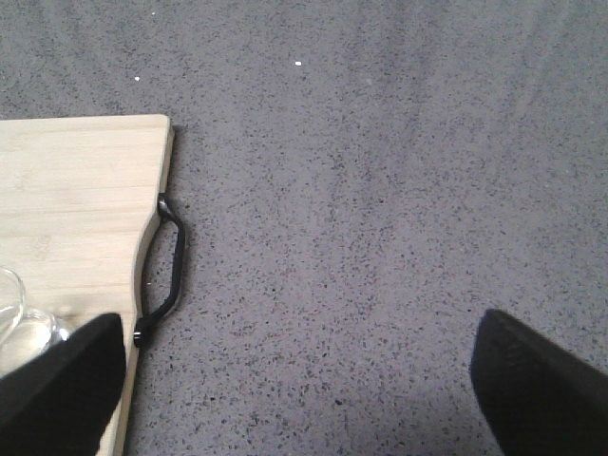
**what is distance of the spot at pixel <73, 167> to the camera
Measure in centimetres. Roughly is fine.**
35 cm

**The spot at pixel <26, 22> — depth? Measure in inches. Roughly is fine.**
19 in

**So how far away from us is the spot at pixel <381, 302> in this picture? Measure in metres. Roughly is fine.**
0.30 m

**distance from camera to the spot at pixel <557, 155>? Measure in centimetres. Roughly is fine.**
38 cm

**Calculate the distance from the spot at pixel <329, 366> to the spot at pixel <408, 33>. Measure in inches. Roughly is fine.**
14 in

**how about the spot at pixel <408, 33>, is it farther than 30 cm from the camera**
Yep

